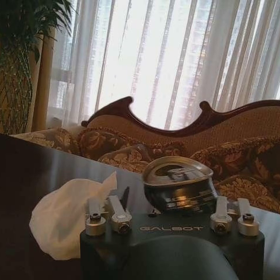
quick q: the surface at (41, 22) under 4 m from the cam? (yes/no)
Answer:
Yes
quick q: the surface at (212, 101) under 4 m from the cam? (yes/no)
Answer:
Yes
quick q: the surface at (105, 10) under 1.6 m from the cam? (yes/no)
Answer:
No
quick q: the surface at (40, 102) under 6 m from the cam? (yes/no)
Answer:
Yes
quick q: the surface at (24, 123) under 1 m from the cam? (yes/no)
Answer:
No
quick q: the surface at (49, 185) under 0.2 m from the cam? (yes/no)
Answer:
No
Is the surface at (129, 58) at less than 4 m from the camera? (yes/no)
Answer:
Yes
